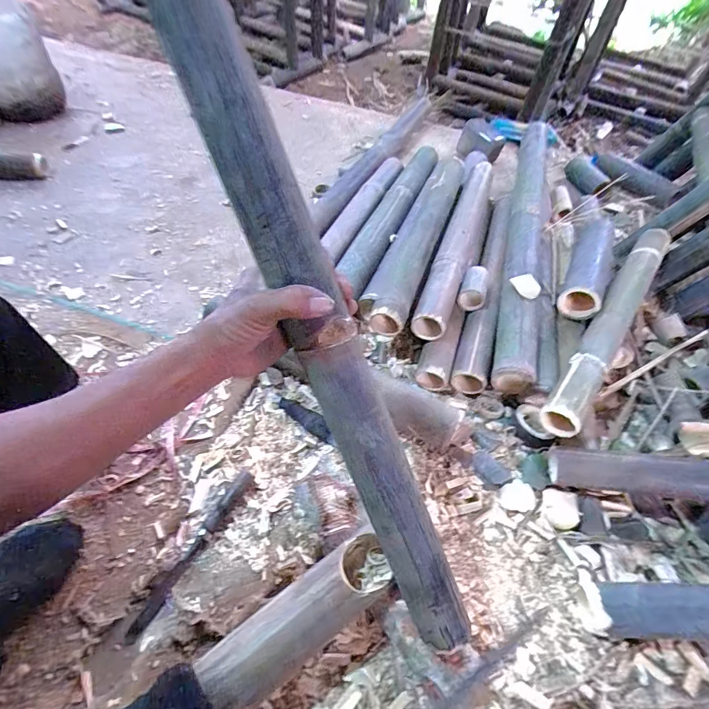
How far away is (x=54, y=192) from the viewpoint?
3.342 feet

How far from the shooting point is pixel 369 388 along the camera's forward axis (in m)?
0.365

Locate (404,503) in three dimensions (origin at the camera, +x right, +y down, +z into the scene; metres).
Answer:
(0.049, 0.145, 0.387)

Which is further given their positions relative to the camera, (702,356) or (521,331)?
(702,356)

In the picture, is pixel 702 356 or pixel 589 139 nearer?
pixel 702 356

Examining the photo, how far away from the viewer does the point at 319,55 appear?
2139 millimetres

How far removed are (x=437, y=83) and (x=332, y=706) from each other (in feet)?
8.201

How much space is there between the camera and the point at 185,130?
4.120ft

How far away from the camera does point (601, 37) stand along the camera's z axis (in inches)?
80.43

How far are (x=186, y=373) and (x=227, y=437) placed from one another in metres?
0.362

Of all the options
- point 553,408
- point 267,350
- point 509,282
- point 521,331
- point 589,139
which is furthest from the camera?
point 589,139

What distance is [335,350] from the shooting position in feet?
1.144

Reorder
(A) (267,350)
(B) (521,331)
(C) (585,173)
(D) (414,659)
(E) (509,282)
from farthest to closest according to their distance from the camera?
(C) (585,173)
(E) (509,282)
(B) (521,331)
(D) (414,659)
(A) (267,350)

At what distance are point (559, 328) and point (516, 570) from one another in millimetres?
476

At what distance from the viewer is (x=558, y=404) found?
24.46 inches

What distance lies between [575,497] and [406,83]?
2.294 m

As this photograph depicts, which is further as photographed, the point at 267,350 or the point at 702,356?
the point at 702,356

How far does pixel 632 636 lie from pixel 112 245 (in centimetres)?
118.9

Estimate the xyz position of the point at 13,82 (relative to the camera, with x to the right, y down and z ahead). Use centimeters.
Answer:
(-96.7, -77.2, 112.3)

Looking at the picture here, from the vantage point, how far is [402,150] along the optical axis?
1.313 metres

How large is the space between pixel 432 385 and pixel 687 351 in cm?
61.0

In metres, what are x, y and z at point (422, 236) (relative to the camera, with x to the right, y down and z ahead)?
(0.147, -0.255, 0.853)

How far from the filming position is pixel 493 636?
52.4 centimetres
